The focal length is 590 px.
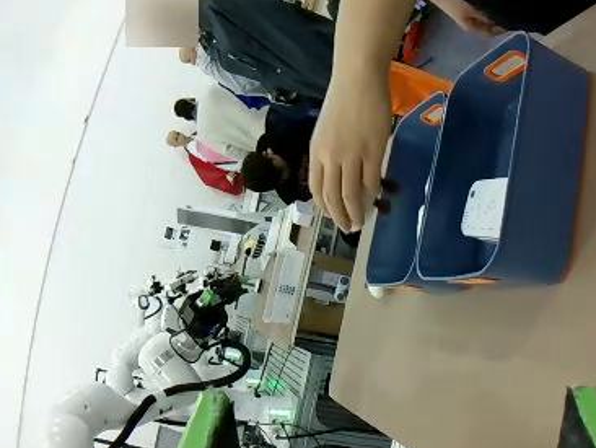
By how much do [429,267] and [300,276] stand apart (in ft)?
4.765

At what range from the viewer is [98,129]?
5.234 metres

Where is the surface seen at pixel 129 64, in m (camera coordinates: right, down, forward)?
(-1.633, -1.511, 5.357)

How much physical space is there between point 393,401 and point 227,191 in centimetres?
447.8

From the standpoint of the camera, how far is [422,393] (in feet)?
2.697

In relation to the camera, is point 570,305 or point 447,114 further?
point 447,114

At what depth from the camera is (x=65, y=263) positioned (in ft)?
16.549

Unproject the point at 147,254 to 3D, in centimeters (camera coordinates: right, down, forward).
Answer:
(-138.8, 27.5, 530.1)

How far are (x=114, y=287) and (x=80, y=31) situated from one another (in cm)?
239.3

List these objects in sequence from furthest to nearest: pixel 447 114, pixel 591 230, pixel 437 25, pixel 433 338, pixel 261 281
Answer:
pixel 437 25
pixel 261 281
pixel 433 338
pixel 447 114
pixel 591 230

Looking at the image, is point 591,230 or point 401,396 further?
point 401,396

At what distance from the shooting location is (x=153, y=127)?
541.2 centimetres

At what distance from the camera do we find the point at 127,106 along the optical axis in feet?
17.515

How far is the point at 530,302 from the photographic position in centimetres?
61.7

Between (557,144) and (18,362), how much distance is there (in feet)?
17.131

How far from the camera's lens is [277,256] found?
7.689 feet

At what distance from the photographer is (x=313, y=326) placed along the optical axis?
8.608 feet

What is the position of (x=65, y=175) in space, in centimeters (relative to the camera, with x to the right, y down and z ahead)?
(-211.2, -44.6, 506.6)

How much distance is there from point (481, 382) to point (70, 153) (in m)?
5.047

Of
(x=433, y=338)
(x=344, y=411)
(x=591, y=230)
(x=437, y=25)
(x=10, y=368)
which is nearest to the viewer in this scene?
(x=591, y=230)

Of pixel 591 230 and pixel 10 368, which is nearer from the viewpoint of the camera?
pixel 591 230

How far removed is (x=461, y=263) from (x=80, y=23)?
17.484 ft

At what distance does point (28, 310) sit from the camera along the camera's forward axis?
486.2 cm
